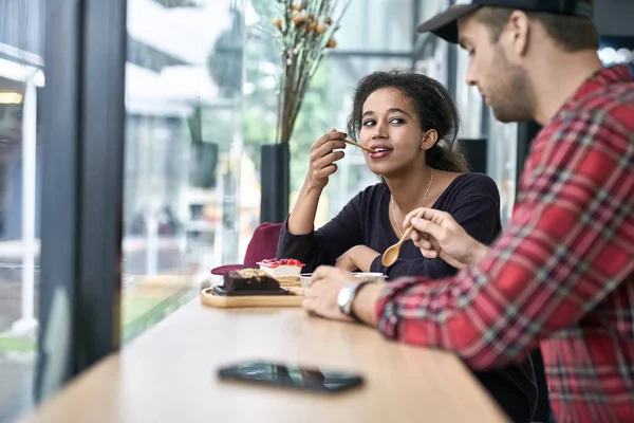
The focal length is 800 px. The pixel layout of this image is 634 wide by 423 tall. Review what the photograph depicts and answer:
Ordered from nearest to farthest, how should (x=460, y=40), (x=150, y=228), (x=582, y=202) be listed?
(x=582, y=202), (x=460, y=40), (x=150, y=228)

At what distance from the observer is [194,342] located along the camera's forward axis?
4.24 feet

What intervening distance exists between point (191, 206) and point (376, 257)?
43.2 inches

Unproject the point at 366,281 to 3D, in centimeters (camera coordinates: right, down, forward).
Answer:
(9, 13, 144)

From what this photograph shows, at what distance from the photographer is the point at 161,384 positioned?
1.00 m

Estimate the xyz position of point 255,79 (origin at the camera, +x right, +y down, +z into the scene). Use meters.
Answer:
(-0.46, -0.97, 5.95)

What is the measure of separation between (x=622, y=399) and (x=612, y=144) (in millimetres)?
420

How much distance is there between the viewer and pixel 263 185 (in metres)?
3.67

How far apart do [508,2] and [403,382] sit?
0.67 meters

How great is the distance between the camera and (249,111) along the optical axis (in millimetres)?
5957

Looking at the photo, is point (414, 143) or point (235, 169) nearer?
point (414, 143)

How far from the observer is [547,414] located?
3.34 metres

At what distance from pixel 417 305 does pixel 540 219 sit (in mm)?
245

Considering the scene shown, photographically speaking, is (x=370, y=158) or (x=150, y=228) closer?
(x=150, y=228)

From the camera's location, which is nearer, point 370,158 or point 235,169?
point 370,158

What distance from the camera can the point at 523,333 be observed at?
1.12 meters

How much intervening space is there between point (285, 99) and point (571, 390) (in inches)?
96.7

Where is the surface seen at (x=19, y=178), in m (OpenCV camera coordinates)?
(-0.63, -0.07, 1.70)

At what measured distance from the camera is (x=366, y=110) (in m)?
2.62

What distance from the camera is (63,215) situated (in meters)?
1.23

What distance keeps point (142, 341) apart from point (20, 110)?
0.70 metres

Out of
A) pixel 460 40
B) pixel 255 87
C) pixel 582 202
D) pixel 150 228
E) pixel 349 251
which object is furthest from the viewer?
pixel 255 87

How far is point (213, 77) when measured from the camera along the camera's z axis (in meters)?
4.00
